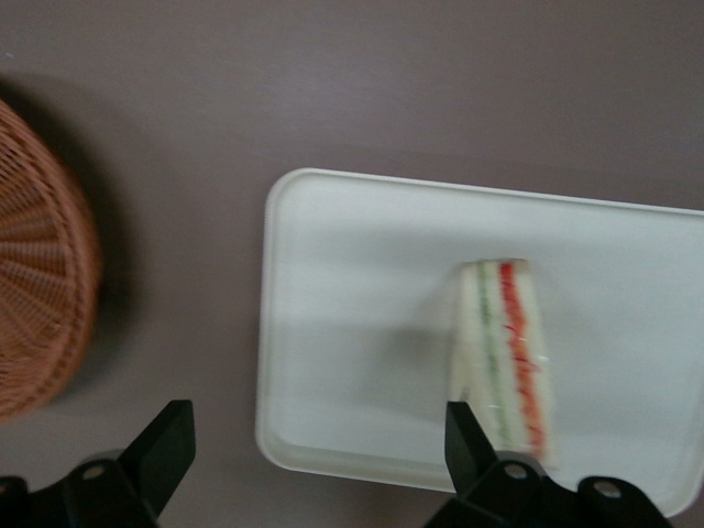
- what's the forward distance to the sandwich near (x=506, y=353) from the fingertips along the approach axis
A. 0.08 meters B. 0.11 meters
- B
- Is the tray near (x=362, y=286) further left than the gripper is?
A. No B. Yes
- A
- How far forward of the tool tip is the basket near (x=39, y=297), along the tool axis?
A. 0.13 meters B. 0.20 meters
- B
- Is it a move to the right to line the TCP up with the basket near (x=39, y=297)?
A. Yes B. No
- B
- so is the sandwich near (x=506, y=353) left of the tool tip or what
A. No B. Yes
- A
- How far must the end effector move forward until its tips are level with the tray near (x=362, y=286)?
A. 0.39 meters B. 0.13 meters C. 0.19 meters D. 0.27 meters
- C
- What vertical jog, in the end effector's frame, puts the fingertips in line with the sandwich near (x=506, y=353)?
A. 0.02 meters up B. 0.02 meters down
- B
